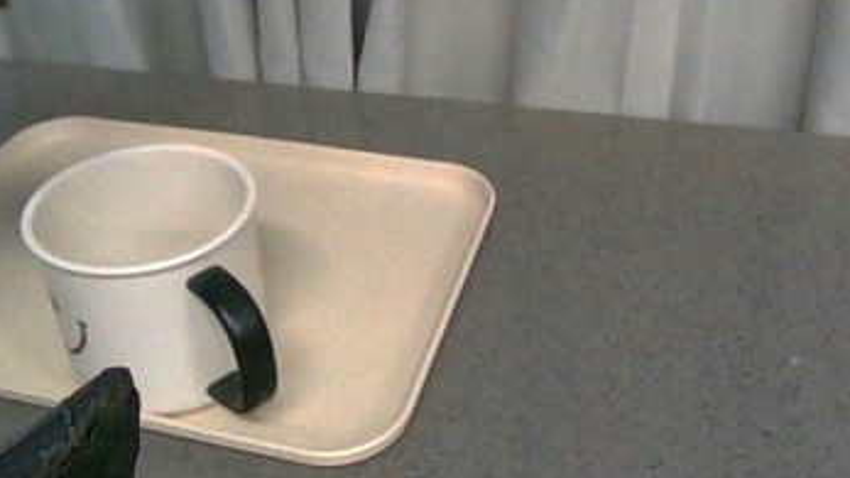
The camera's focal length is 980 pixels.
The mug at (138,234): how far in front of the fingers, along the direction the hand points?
Around 303 millimetres forward.

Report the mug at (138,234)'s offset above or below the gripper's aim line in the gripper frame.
You'd move 177 millimetres down.

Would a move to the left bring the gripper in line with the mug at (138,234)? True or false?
true

